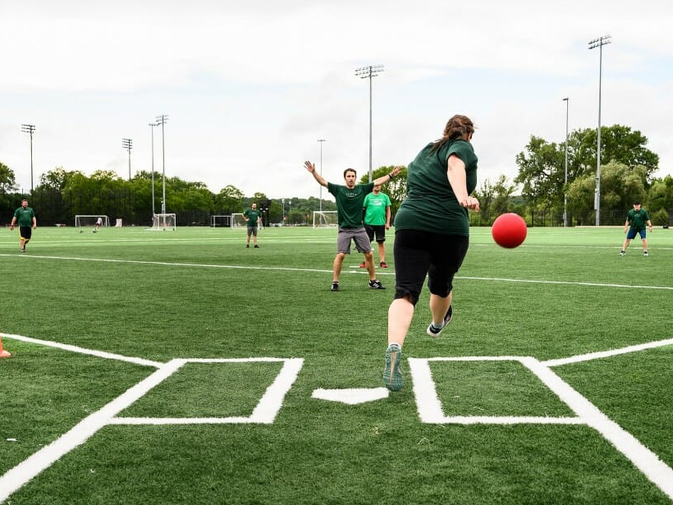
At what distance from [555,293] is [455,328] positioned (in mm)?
4095

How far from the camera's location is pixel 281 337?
7693mm

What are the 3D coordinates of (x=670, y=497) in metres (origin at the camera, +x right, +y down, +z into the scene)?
(1.55, 1.13, 3.27)

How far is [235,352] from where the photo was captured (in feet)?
22.5

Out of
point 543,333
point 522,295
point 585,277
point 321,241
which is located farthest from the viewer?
point 321,241

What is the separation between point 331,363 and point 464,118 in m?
2.37

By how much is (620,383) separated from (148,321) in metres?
5.67

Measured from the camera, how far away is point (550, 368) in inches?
234

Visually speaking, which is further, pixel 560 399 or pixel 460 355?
pixel 460 355

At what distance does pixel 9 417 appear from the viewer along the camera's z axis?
15.6 ft

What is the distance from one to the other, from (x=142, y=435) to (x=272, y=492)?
122 centimetres

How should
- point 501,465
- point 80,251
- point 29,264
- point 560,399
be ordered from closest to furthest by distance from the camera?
point 501,465 < point 560,399 < point 29,264 < point 80,251

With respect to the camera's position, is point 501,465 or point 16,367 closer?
point 501,465

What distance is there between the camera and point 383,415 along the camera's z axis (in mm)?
4675

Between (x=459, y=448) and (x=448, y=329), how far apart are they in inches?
157

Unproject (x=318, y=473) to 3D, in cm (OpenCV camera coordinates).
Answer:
(-9, 112, 367)

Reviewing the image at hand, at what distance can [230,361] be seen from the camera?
21.1ft

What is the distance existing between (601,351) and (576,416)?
7.64 ft

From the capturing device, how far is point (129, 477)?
3.66 m

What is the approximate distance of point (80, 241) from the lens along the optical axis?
37.8 metres

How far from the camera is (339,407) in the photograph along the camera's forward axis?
486 centimetres

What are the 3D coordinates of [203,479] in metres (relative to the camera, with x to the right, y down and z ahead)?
(-0.66, 1.13, 3.60)
